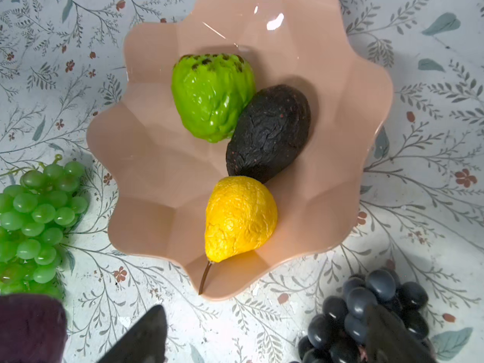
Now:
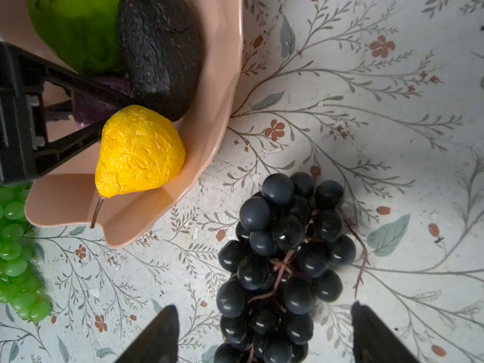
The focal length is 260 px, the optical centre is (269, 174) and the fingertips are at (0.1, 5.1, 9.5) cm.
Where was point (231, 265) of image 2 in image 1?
[321, 342]
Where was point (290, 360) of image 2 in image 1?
out of view
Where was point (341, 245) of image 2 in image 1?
[420, 347]
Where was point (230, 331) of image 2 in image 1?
out of view
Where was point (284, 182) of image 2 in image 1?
[390, 281]
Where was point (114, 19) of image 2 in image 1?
[246, 99]
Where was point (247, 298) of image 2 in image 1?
out of view
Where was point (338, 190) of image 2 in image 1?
[423, 294]
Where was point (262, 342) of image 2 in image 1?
out of view
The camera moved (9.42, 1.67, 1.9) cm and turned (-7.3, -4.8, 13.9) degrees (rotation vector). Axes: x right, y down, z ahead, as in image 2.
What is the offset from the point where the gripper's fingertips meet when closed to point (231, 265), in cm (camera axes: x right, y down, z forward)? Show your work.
Match in image 1: (321, 342)
Lens distortion: small
With the camera's turn undone = (321, 342) rotated by (7.3, 4.8, -13.9) degrees = (373, 284)
Shift in x = 373 - 231 = 142 px
Pixels from centre = 373 - 269 = 104 px
Depth = (focal length * move right - pixels from centre * move ahead) / shift = (260 * 9.42 - 104 * 1.9) / 142 = (2449.2 - 197.6) / 142 = 2251.6 / 142 = 15.9 cm
Right of the camera ~ -2.3 cm
Down from the camera ~ 5.2 cm
Offset = (right, down, depth) - fingertips = (-2.3, 5.2, 15.9) - (0.1, 5.1, 9.5) = (-2.4, 0.1, 6.4) cm
Between the fingers? no
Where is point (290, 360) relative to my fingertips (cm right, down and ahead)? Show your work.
Match in image 1: out of view, so can't triangulate
Depth by eye ~ 16.3 cm
Right of the camera ~ 1.4 cm
Down from the camera ~ 11.0 cm
Offset = (right, down, depth) - fingertips = (1.4, 11.0, 16.3) - (0.1, 5.1, 9.5) = (1.3, 5.9, 6.8) cm
Between the fingers? no
